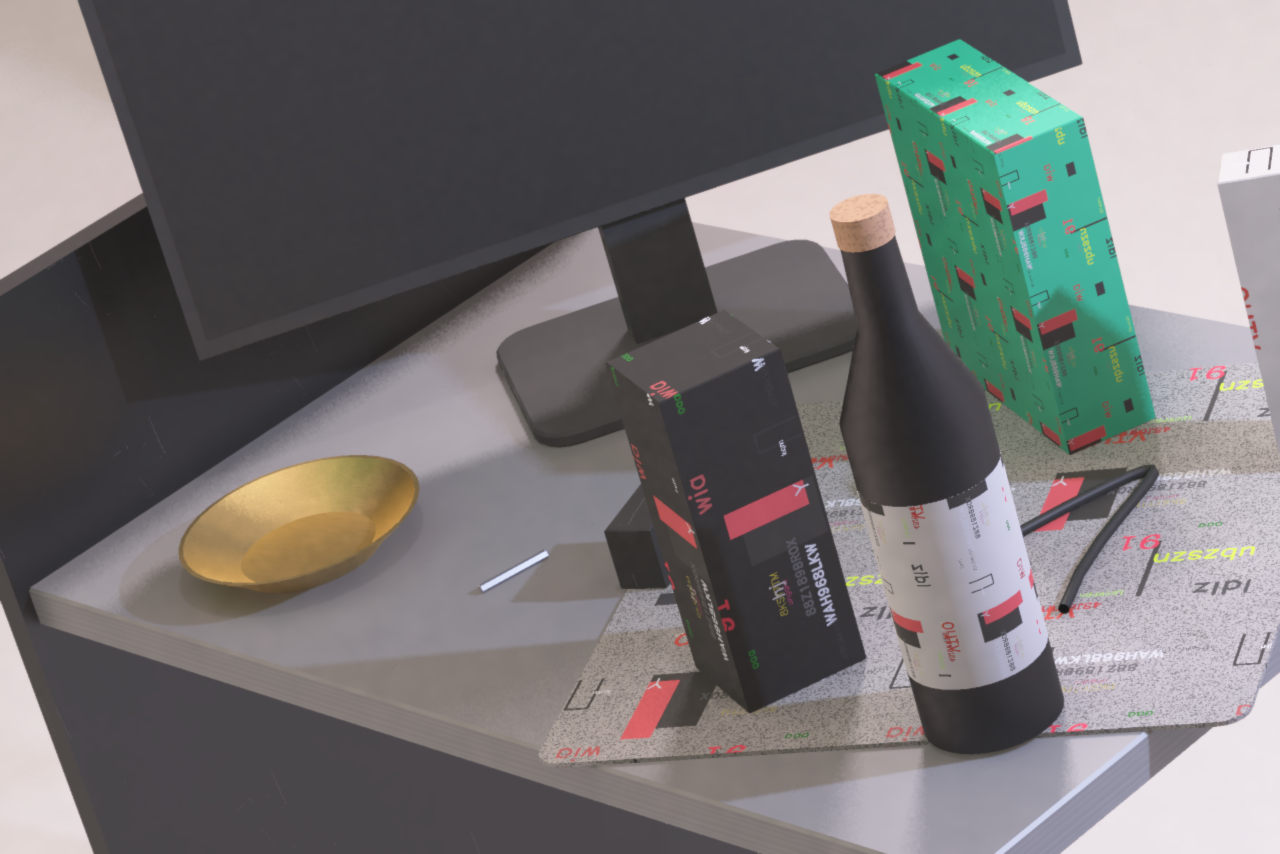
> Could you tell me how far apart pixel (1220, 282) and the plate at pixel (300, 524) really are?
5.5ft.
> Range to the box at pixel (737, 509)?
8.4ft.
> Is pixel (421, 352) in excess of 4.9ft from the lens? Answer yes or no.
Yes.
> Could you estimate how far the monitor at pixel (511, 155) is from the camera?
9.7ft.
